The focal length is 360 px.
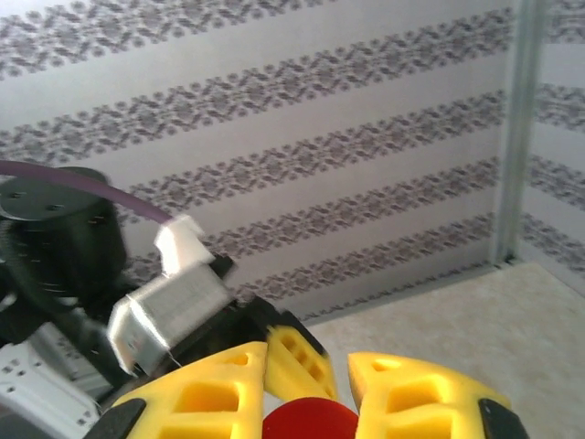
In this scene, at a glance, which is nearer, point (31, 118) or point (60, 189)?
point (60, 189)

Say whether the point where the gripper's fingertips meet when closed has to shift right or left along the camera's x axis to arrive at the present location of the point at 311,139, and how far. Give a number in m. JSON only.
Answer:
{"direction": "right", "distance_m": 0.032}

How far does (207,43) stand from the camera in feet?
1.76

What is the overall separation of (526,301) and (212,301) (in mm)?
726

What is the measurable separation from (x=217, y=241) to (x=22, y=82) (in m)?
0.39

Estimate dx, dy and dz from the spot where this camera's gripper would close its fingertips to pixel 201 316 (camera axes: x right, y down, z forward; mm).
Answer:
(-44, 9, 78)

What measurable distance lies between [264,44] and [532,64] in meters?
0.47

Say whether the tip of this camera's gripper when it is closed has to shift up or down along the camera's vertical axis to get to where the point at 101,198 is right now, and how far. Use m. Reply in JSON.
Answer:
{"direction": "up", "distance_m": 0.049}

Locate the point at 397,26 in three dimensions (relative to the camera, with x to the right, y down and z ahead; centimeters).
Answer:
(16.9, -31.8, 57.7)

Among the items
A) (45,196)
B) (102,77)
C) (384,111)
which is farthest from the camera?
(384,111)

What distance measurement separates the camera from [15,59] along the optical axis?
1.640 ft

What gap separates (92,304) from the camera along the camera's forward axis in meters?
0.22

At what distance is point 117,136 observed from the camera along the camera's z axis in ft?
1.88

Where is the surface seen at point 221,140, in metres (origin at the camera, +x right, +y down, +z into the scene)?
(-0.120, -0.140, 0.608)

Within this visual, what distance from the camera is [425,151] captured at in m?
0.69

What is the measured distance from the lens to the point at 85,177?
0.20m

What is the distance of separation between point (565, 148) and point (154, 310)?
736mm

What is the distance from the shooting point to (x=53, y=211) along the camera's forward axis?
0.19 meters

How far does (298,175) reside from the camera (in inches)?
26.20

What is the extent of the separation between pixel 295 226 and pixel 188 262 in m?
0.55

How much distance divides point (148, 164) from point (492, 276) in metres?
0.72

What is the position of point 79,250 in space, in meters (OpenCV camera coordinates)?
(-0.118, 0.015, 0.197)

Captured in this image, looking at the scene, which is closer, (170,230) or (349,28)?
(170,230)

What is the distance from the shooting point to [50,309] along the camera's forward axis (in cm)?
21.8

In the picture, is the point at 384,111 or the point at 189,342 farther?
the point at 384,111

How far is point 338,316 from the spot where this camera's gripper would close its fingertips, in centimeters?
73.8

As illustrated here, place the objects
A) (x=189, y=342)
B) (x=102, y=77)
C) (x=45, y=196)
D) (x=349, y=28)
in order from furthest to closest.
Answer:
(x=349, y=28)
(x=102, y=77)
(x=45, y=196)
(x=189, y=342)
